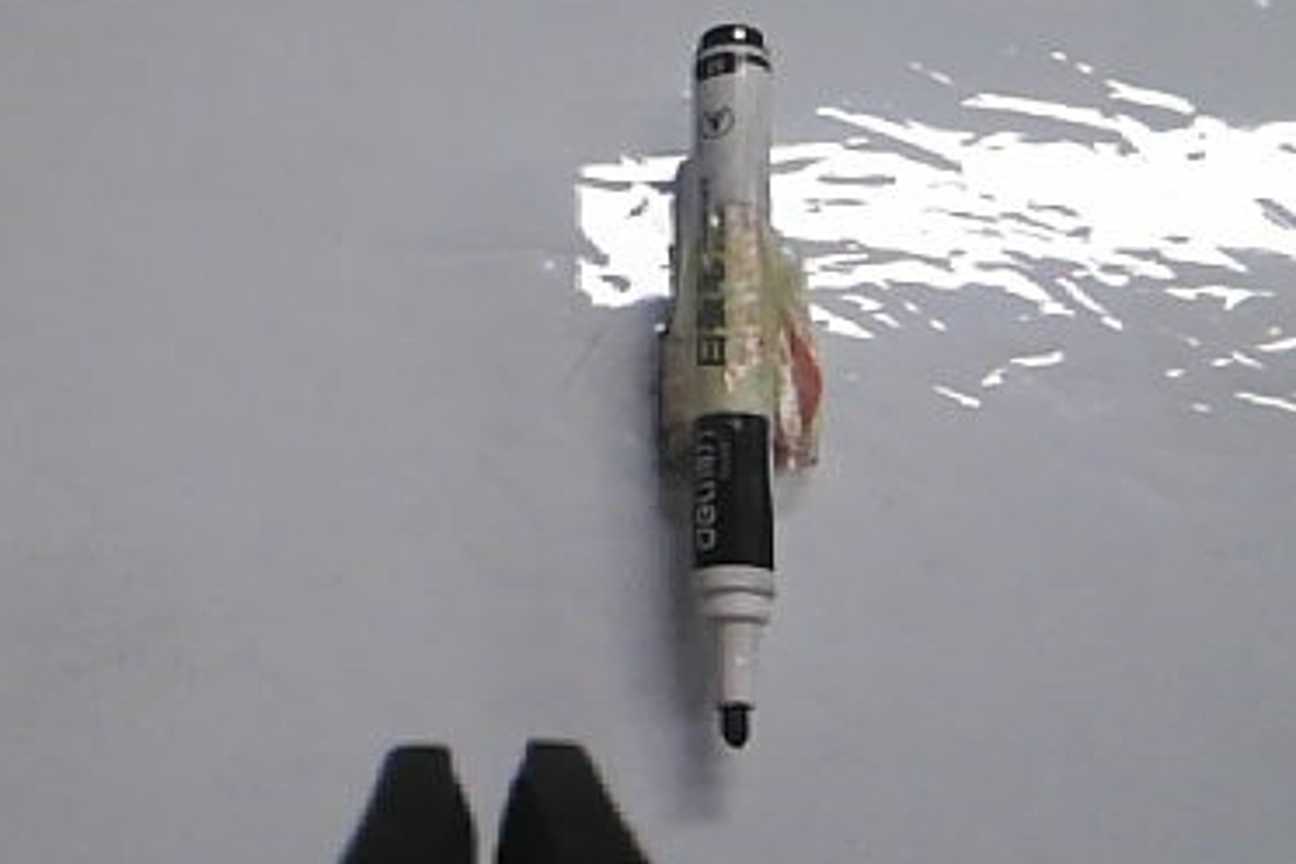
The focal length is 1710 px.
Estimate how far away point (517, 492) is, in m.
0.325
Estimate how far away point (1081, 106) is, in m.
0.360
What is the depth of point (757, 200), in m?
0.321
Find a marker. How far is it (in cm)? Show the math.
Location: (726, 231)
Endpoints: (720, 26), (729, 743)
Apparent span = √((729 − 720)² + (743 − 26)²) = 717 px
Physical span ≈ 13.6 cm
Distance = focal length × physical span ÷ apparent span = 1710 × 13.6 ÷ 717 = 32.4 cm
